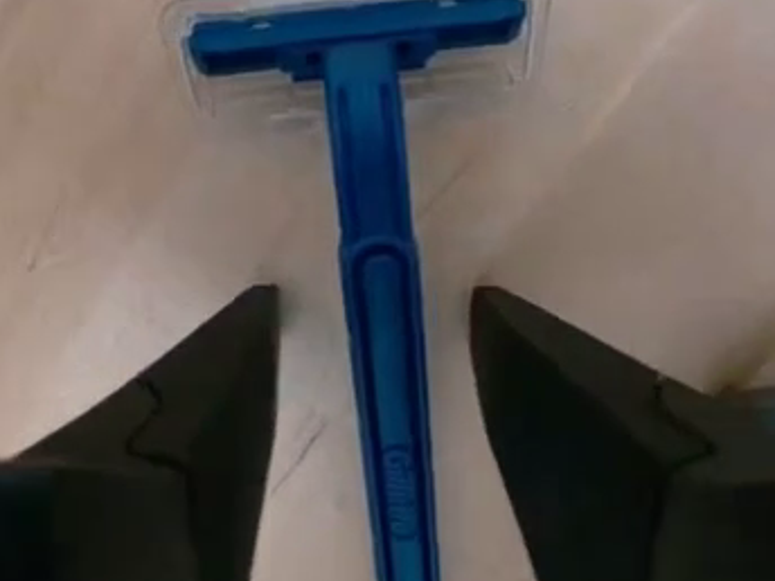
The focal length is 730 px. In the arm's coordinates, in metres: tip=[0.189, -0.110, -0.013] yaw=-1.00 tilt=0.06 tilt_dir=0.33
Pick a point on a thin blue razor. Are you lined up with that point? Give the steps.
Thin blue razor: pixel (372, 237)
Spot straight below the gripper: (379, 325)
Offset right in the image ≈ -0.003 m
Offset up in the image ≈ 0.021 m
Image right, in the arm's axes = (cos(yaw), sin(yaw)) = (cos(-1.00), sin(-1.00)) = (0.540, -0.841)
Image up, in the arm's axes = (-sin(yaw), cos(yaw)) = (0.841, 0.540)
Move = offset right × image right + offset up × image up = -0.003 × (0.540, -0.841) + 0.021 × (0.841, 0.540) = (0.016, 0.014) m
New position = tip + move = (0.189, -0.110) + (0.016, 0.014) = (0.205, -0.096) m
Length of the move = √(0.016² + 0.014²) = 0.021 m
Lined up (within 0.02 m)? 0.021 ≥ 0.02, so no
